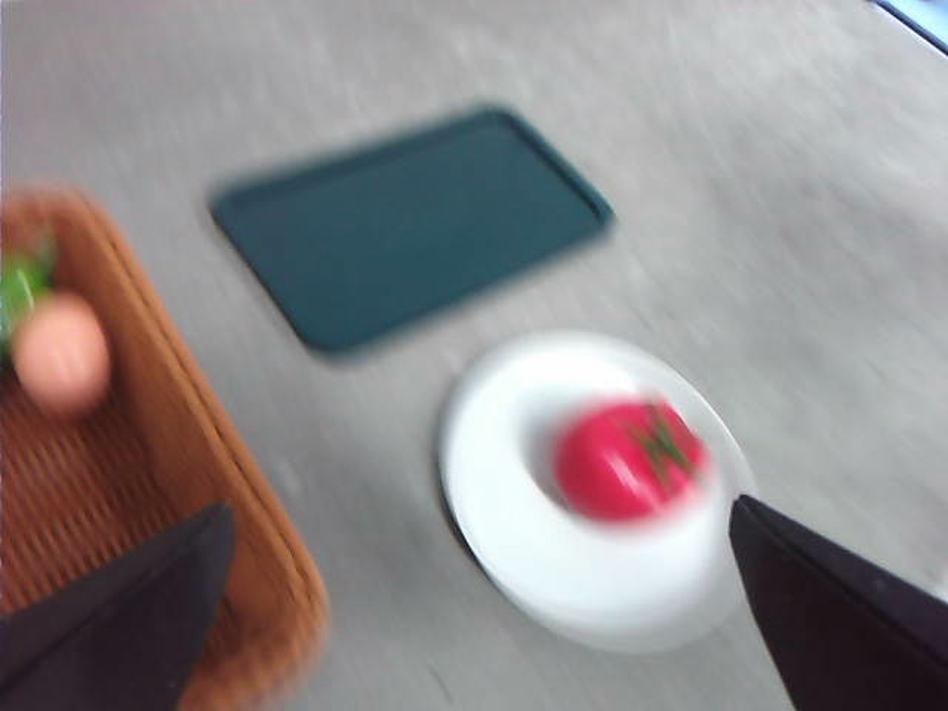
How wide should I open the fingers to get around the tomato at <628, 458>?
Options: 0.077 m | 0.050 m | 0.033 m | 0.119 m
0.077 m
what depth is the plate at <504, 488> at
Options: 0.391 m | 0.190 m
0.391 m
